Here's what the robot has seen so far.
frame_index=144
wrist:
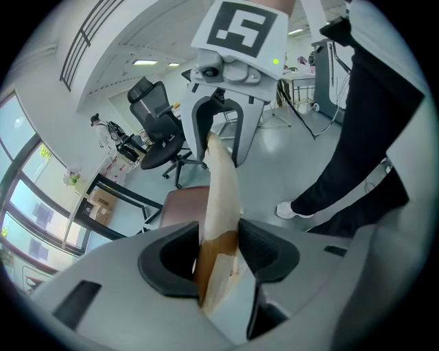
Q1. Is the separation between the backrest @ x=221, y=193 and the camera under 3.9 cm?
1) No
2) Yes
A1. 1)

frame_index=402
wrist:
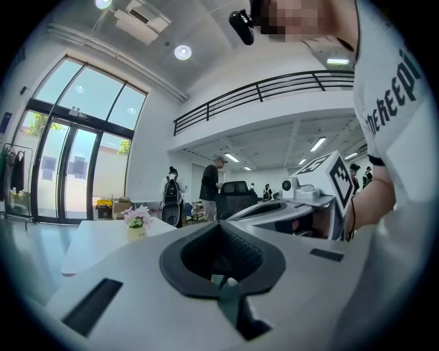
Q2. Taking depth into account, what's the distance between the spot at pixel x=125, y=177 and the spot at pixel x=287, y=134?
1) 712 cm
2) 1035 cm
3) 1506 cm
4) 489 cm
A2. 4)

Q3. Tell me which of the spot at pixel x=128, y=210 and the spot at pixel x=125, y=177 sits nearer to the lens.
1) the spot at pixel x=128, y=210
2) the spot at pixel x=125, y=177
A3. 1)

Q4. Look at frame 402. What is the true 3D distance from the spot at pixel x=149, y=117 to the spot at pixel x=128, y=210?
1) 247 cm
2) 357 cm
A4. 2)

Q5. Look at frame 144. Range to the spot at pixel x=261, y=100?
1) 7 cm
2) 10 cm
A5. 2)

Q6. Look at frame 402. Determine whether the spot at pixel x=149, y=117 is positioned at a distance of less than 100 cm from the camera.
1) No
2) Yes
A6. 1)

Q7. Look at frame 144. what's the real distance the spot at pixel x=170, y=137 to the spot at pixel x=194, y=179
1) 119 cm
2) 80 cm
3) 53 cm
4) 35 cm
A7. 3)

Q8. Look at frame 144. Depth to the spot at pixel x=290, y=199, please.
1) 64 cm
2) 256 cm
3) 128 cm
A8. 1)

